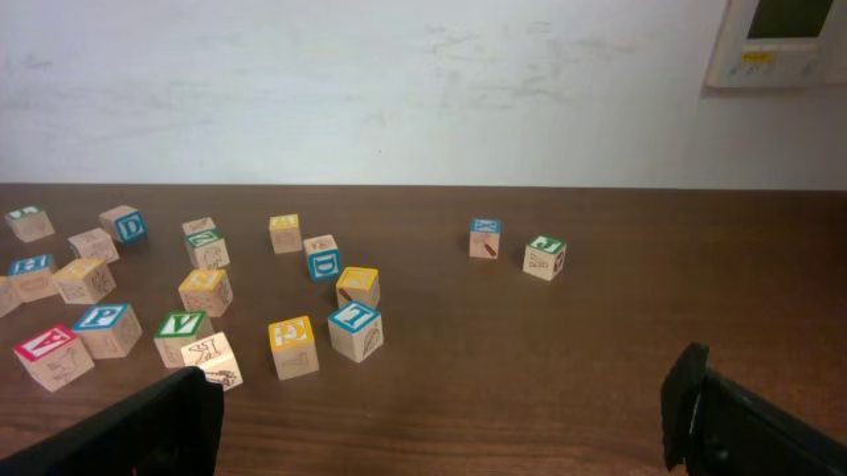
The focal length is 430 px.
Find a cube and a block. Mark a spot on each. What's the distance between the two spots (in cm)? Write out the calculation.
Cube: at (293, 337), depth: about 31.3 cm
Block: at (54, 357), depth: about 30.7 cm
Difference in the image plane: about 17.2 cm
Depth difference = 31.3 - 30.7 = 0.6 cm
Total distance = sqrt(difference in the image plane^2 + depth difference^2) = sqrt(17.2^2 + 0.6^2) = 17.2 cm
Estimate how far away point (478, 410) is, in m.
0.29
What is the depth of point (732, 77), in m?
0.54
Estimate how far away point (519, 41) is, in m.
0.54
